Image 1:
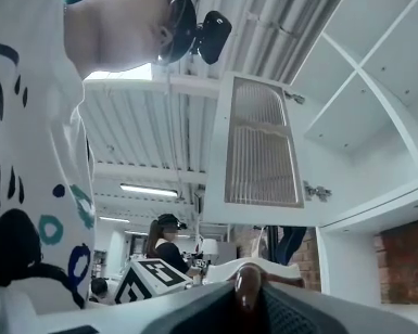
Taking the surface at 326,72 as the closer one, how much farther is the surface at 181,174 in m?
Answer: 2.82 m
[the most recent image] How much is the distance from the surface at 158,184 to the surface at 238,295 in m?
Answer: 3.93 m
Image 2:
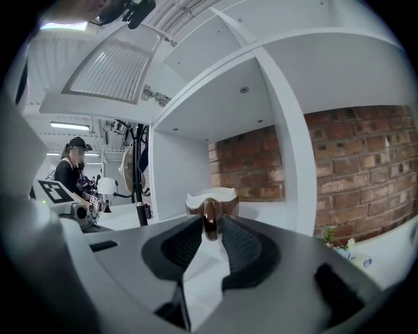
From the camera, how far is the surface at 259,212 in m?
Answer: 0.21 m
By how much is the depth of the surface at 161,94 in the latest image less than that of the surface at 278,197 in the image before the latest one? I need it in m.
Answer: 0.13 m
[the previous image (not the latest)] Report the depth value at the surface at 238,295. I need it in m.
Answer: 0.08 m
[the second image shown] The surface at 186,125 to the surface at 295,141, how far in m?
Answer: 0.23 m
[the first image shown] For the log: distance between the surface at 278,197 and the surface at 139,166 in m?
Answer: 3.45 m
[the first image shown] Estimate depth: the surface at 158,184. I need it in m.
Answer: 3.82 m
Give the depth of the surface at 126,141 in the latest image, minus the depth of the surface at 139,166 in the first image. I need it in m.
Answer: -1.14 m
